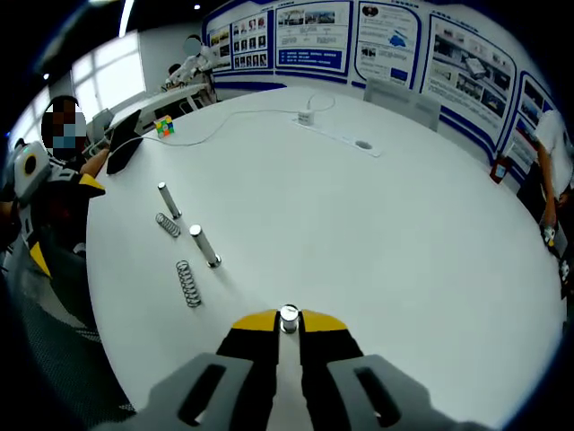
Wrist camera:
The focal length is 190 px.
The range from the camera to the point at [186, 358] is 12.1 centimetres.
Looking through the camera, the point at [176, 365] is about 11.5 centimetres away.
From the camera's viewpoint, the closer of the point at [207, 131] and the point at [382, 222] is the point at [382, 222].
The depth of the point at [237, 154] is 34.3 centimetres.
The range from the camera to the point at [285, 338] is 14.5 centimetres.
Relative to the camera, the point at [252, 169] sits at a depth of 30.8 centimetres.
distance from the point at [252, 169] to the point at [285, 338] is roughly 26.0 centimetres
